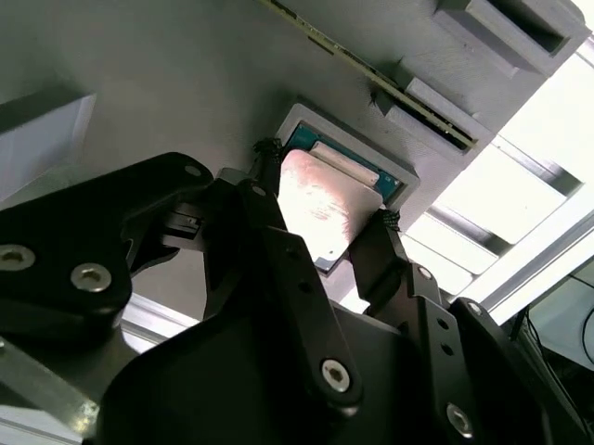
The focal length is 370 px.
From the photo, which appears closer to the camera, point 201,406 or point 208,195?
point 201,406

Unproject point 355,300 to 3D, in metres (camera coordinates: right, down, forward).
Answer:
(0.033, 0.043, 0.200)

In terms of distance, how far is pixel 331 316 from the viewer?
0.248ft

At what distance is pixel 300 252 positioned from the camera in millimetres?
90

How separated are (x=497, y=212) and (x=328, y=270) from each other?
0.276 feet

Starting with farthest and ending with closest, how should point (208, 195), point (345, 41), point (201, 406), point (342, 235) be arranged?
1. point (342, 235)
2. point (345, 41)
3. point (208, 195)
4. point (201, 406)

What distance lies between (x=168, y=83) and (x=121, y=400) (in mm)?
119

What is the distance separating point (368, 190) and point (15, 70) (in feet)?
0.47

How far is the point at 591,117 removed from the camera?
0.15 meters

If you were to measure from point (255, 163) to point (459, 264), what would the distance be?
0.392 feet

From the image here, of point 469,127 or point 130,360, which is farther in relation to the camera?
point 469,127

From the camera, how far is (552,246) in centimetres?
17.8

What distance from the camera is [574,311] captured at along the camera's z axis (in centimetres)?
112.6

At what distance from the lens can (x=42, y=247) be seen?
0.211 feet

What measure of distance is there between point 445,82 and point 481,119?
21 mm

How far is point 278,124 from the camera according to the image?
0.478 ft

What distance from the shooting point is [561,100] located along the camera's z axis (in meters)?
0.14

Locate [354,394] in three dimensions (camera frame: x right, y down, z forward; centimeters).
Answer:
(1.0, 2.9, 6.1)

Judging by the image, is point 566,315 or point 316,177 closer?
point 316,177

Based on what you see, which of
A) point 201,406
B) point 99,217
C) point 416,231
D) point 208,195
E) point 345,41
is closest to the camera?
point 201,406

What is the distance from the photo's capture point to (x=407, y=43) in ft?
0.42

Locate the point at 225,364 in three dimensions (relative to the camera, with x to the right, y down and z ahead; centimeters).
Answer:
(-1.2, 2.5, 6.4)

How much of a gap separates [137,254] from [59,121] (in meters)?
0.07
